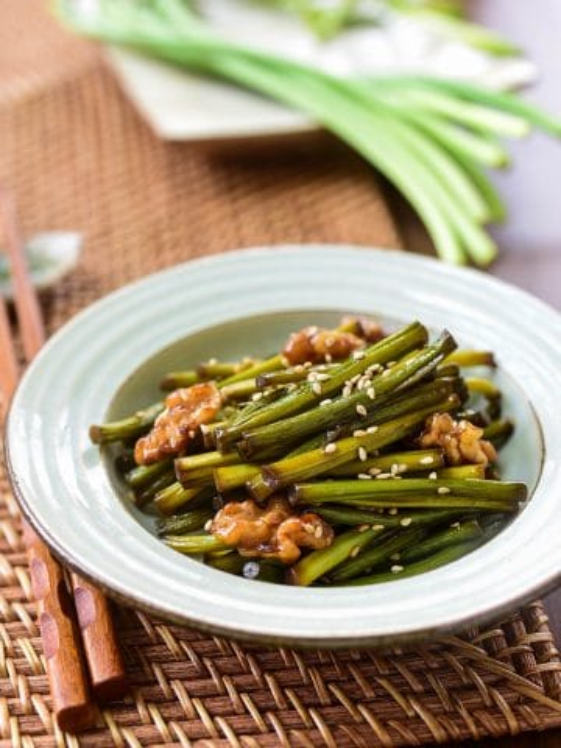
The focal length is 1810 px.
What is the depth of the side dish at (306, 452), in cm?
62.6
